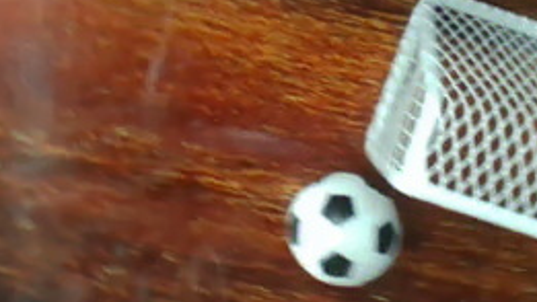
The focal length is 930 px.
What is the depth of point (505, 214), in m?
0.25
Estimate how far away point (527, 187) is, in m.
0.26
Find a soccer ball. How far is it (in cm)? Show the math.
Position in the image: (346, 235)
Endpoints: (297, 198), (390, 266)
Span in the image = sqrt((390 - 297)^2 + (266 - 198)^2) = 115 px
True span: about 3.5 cm
Distance = focal length * true span / span in the image = 930 * 3.5 / 115 = 28.3 cm
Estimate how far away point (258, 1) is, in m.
0.30
